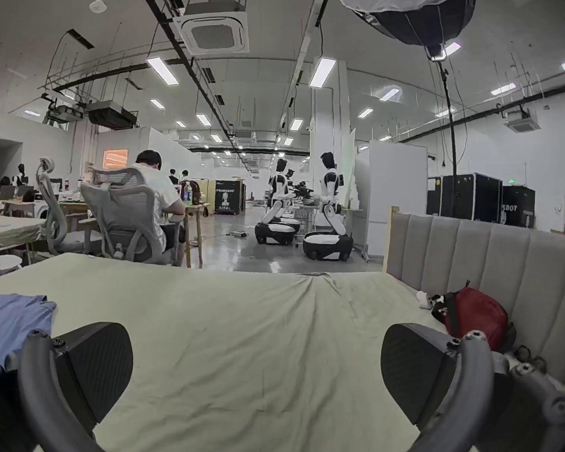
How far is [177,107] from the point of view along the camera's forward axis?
22.220ft

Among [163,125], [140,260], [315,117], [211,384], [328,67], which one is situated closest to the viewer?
[211,384]

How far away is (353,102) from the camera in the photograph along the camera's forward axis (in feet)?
21.893

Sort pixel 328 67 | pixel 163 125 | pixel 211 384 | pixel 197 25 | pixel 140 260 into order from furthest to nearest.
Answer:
pixel 163 125
pixel 328 67
pixel 197 25
pixel 140 260
pixel 211 384

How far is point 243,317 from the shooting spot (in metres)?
0.687

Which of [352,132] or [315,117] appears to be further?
[315,117]

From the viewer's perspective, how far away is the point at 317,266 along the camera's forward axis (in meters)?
2.851

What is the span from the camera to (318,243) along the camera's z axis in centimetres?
306.1

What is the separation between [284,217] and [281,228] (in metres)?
0.577

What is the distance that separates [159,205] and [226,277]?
677mm

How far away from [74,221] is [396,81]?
879.1cm

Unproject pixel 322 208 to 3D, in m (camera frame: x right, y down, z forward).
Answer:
(0.580, -0.244, 3.209)

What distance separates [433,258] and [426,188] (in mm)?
2800

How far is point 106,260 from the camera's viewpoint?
0.988 metres

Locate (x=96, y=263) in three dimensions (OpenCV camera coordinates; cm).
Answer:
(-98.8, 22.1, 91.3)

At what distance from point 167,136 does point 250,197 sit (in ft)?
12.126

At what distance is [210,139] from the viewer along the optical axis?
24.950ft

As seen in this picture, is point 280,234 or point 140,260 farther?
point 280,234

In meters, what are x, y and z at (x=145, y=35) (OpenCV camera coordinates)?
(-3.249, -4.711, 3.433)

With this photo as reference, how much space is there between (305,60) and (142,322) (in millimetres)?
7056

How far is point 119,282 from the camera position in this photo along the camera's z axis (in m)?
0.774

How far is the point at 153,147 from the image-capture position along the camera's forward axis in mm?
6089

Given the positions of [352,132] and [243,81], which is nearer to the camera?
[352,132]
